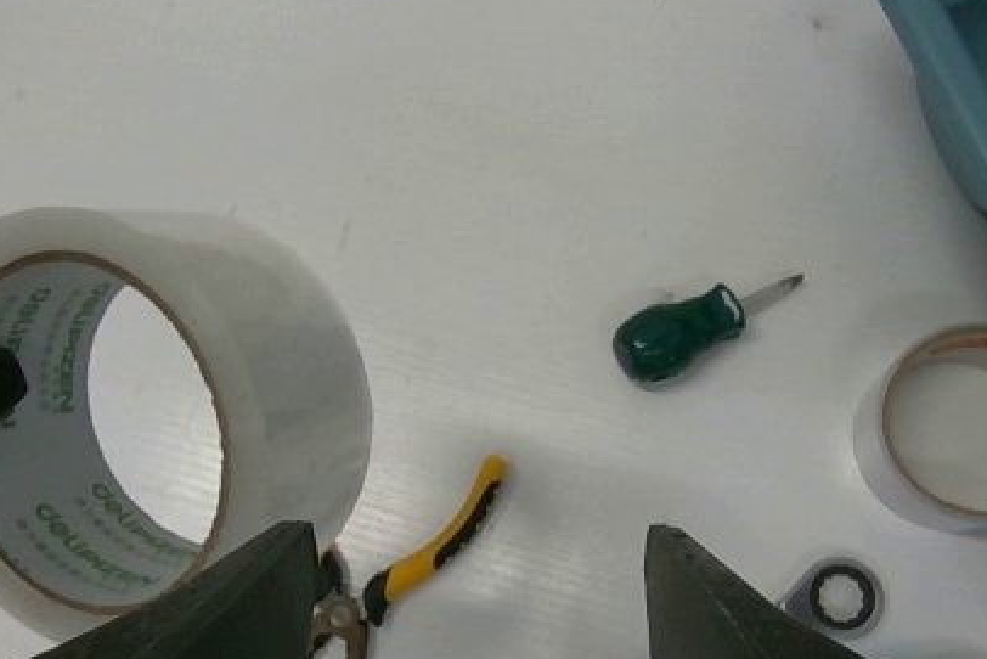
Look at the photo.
> My fingers vs the stubby green-handled screwdriver at (662, 339): how far apart, left to right?
That's 7.2 cm right.
> After going 30 cm forward, am I still short of the pliers at (341, 616)?
No
> From the jaws, how far left or right is the tape roll at (35, 509)?
It's 11.3 cm left.
